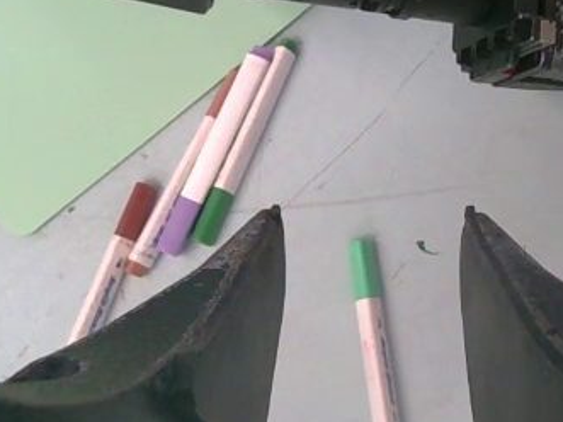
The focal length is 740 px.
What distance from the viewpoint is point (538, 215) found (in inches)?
14.84

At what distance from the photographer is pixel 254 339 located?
113 mm

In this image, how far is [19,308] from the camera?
16.23 inches

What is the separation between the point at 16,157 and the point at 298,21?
175 mm

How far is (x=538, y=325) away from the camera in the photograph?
0.281 feet

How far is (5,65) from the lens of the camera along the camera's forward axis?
442 mm

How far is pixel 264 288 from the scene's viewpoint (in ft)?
0.40

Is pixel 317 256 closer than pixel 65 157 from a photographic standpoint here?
Yes

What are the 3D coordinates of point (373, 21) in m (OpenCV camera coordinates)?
(0.053, -0.109, 0.413)

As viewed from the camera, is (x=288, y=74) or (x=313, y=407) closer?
(x=313, y=407)

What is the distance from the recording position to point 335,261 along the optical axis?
0.39 metres

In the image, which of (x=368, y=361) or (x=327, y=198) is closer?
(x=368, y=361)

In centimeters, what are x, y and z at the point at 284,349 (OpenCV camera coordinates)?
(0.3, 7.0, 38.6)

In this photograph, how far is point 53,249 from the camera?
1.365ft

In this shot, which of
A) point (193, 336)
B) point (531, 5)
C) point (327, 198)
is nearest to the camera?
point (193, 336)

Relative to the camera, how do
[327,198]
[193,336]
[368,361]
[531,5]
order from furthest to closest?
[327,198], [368,361], [531,5], [193,336]

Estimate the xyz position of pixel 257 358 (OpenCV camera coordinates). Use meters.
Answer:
(-0.003, 0.022, 0.116)

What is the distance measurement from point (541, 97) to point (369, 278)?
13.8 centimetres

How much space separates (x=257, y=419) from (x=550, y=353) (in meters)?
0.06

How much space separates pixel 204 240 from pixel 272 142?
0.213ft

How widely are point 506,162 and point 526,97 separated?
3.9 centimetres

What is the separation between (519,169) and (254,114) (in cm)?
14.6

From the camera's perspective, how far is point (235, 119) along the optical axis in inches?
15.76
